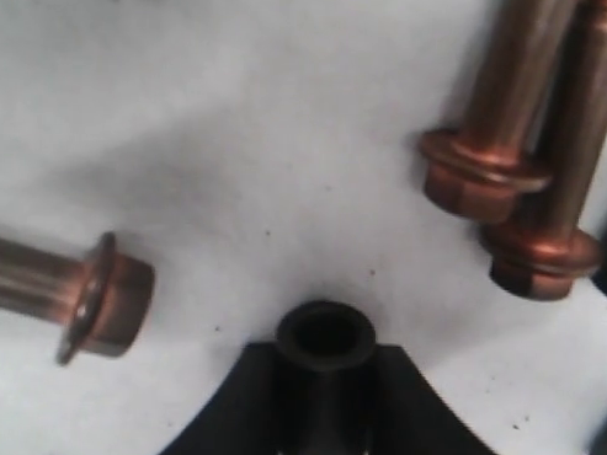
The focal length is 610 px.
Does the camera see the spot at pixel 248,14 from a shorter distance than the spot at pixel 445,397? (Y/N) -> Y
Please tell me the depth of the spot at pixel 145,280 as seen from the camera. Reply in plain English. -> About 9.4 centimeters.
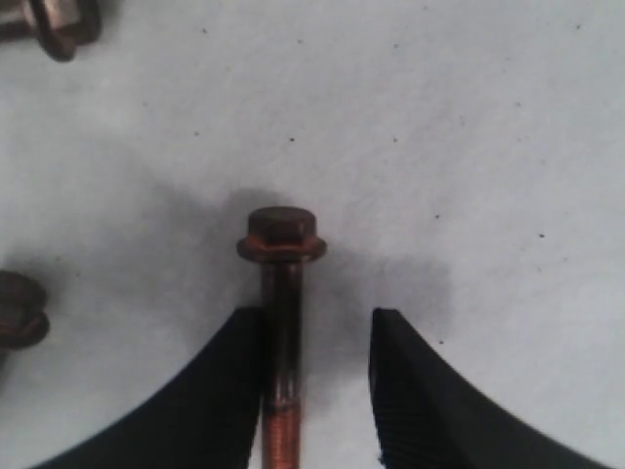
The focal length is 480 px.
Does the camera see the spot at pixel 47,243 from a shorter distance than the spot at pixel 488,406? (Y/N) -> N
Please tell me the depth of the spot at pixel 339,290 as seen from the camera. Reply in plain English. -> About 12.3 centimeters.
